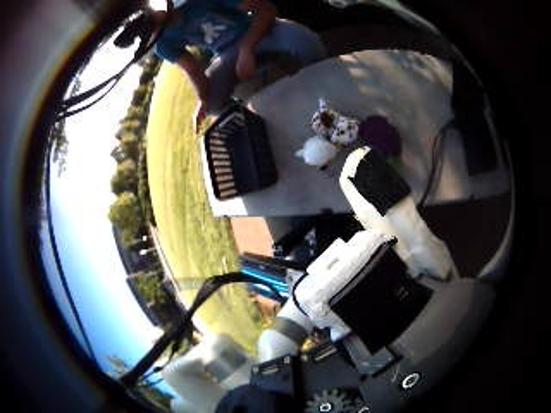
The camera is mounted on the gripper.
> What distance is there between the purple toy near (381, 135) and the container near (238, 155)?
Estimated: 60.2 centimeters.
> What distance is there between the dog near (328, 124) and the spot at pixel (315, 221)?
Estimated: 46.3 centimeters.
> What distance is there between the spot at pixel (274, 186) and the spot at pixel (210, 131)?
Estimated: 41.0 centimeters.
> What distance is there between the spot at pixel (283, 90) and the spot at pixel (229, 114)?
Estimated: 24.6 centimeters.
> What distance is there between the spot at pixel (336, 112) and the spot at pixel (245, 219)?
Estimated: 140.2 centimeters.
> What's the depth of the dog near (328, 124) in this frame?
It's roughly 31.7 centimeters from the lens.
